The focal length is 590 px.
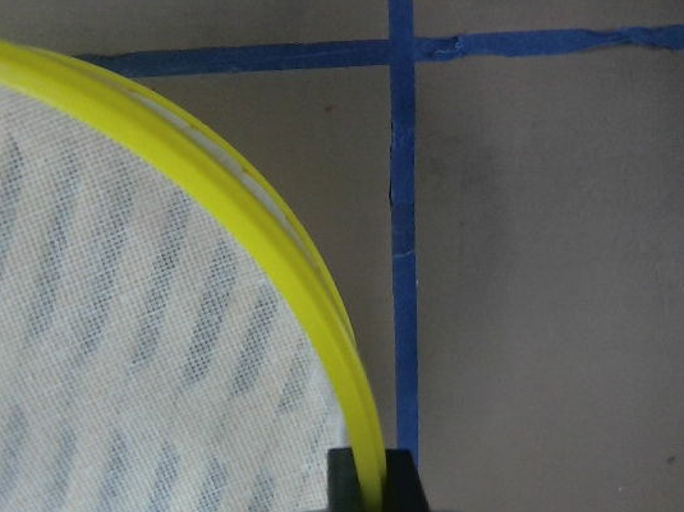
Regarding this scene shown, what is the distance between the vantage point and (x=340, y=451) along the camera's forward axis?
15.6 centimetres

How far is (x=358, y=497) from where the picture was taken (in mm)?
132

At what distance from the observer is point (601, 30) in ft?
0.808

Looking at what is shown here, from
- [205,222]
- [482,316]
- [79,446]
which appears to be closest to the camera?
[205,222]

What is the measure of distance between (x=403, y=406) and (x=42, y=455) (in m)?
0.153

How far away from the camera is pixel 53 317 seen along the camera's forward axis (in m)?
0.161

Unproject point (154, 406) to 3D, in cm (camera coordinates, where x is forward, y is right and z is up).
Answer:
(16.7, -5.4, -4.3)

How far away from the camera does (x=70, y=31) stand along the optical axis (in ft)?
0.776

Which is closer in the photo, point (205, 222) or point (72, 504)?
point (205, 222)

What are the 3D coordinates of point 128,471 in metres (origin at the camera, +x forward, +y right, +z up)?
(0.170, -0.063, -0.063)

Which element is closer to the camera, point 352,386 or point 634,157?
point 352,386

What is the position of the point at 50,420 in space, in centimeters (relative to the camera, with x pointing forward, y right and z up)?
(16.8, -8.5, -4.8)

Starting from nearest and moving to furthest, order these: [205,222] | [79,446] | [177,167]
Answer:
[177,167], [205,222], [79,446]

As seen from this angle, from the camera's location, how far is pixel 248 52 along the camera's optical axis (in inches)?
9.50

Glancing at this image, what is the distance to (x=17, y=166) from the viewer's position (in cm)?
14.8

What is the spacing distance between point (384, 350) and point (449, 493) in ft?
0.255

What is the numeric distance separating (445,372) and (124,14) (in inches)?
7.95

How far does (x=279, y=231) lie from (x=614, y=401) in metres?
0.220

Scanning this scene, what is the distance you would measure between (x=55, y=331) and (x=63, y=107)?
0.078 metres

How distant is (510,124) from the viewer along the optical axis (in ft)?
0.823

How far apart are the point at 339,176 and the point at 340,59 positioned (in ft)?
0.155

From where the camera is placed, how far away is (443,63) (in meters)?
0.245

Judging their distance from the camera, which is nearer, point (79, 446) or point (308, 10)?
point (79, 446)
